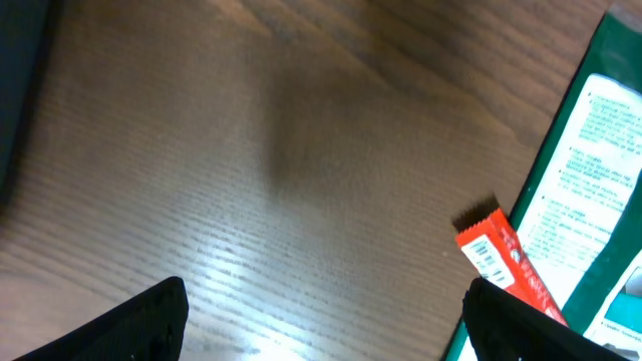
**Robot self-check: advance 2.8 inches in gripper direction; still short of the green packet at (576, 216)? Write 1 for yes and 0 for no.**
1

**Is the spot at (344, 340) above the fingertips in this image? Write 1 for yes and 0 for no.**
0

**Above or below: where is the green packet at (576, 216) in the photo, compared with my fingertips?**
above

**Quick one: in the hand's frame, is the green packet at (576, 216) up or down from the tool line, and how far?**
1.3 inches down

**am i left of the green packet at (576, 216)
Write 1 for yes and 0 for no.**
1

